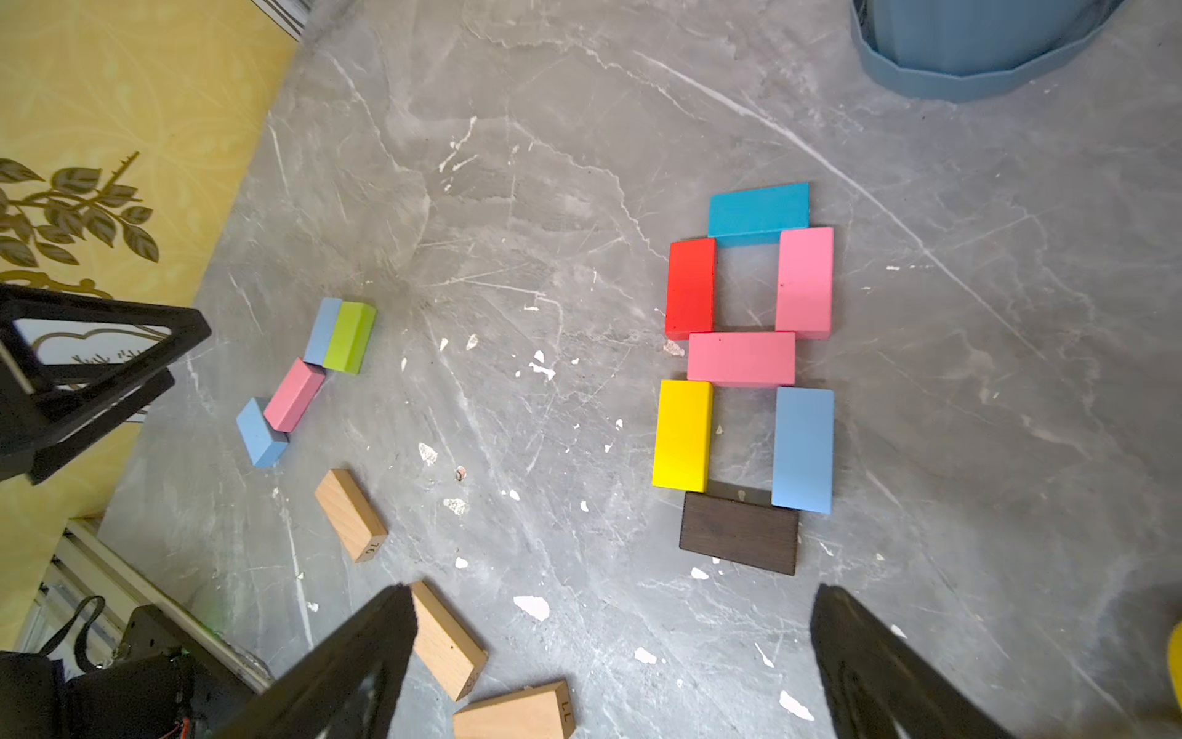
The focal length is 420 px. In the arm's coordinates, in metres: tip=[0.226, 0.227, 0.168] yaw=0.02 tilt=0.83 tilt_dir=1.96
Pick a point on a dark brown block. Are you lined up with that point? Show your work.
Dark brown block: pixel (739, 534)
Where the gripper would land if lowered vertically: (705, 551)
Error right in the image: about 0.018 m
Error up in the image: about 0.009 m
Image right, in the arm's axes = (cos(yaw), sin(yaw)) = (cos(0.02), sin(0.02)) = (1.000, 0.020)
Image up, in the arm's axes = (-sin(yaw), cos(yaw)) = (-0.020, 1.000)
Move = error right * image right + error up * image up = 0.018 * (1.000, 0.020) + 0.009 * (-0.020, 1.000) = (0.018, 0.009) m
Goal = tip + move = (0.226, 0.227) + (0.018, 0.009) = (0.244, 0.236) m
Distance to move = sqrt(0.018^2 + 0.009^2) = 0.02012 m
Lined up (within 0.02 m)? 0.02012 >= 0.02, so no
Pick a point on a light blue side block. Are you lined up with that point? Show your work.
Light blue side block: pixel (801, 449)
Where the gripper would land if lowered vertically: (705, 551)
Error right in the image: about 0.053 m
Error up in the image: about 0.049 m
Image right, in the arm's axes = (cos(yaw), sin(yaw)) = (cos(0.02), sin(0.02)) = (1.000, 0.020)
Image up, in the arm's axes = (-sin(yaw), cos(yaw)) = (-0.020, 1.000)
Move = error right * image right + error up * image up = 0.053 * (1.000, 0.020) + 0.049 * (-0.020, 1.000) = (0.052, 0.050) m
Goal = tip + move = (0.226, 0.227) + (0.052, 0.050) = (0.278, 0.277) m
Distance to move = sqrt(0.052^2 + 0.050^2) = 0.072 m
Lined up (within 0.02 m)? 0.072 >= 0.02, so no
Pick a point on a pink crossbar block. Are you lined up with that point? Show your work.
Pink crossbar block: pixel (739, 358)
Where the gripper would land if lowered vertically: (705, 551)
Error right in the image: about 0.026 m
Error up in the image: about 0.100 m
Image right, in the arm's axes = (cos(yaw), sin(yaw)) = (cos(0.02), sin(0.02)) = (1.000, 0.020)
Image up, in the arm's axes = (-sin(yaw), cos(yaw)) = (-0.020, 1.000)
Move = error right * image right + error up * image up = 0.026 * (1.000, 0.020) + 0.100 * (-0.020, 1.000) = (0.024, 0.101) m
Goal = tip + move = (0.226, 0.227) + (0.024, 0.101) = (0.250, 0.328) m
Distance to move = sqrt(0.024^2 + 0.101^2) = 0.104 m
Lined up (within 0.02 m)? 0.104 >= 0.02, so no
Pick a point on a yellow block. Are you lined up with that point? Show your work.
Yellow block: pixel (684, 436)
Where the gripper would land if lowered vertically: (705, 551)
Error right in the image: about -0.009 m
Error up in the image: about 0.058 m
Image right, in the arm's axes = (cos(yaw), sin(yaw)) = (cos(0.02), sin(0.02)) = (1.000, 0.020)
Image up, in the arm's axes = (-sin(yaw), cos(yaw)) = (-0.020, 1.000)
Move = error right * image right + error up * image up = -0.009 * (1.000, 0.020) + 0.058 * (-0.020, 1.000) = (-0.010, 0.058) m
Goal = tip + move = (0.226, 0.227) + (-0.010, 0.058) = (0.216, 0.285) m
Distance to move = sqrt((-0.010)^2 + 0.058^2) = 0.059 m
Lined up (within 0.02 m)? 0.059 >= 0.02, so no
